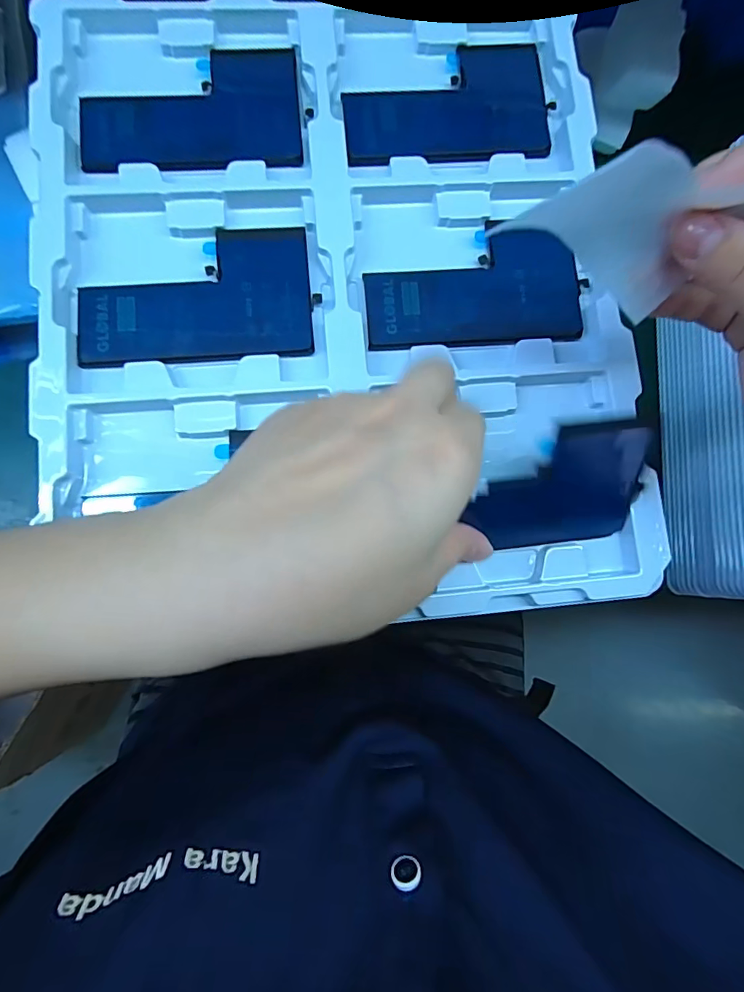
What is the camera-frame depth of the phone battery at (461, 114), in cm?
24.4
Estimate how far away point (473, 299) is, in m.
0.231
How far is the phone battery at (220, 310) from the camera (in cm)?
22.3
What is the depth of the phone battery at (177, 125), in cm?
23.4
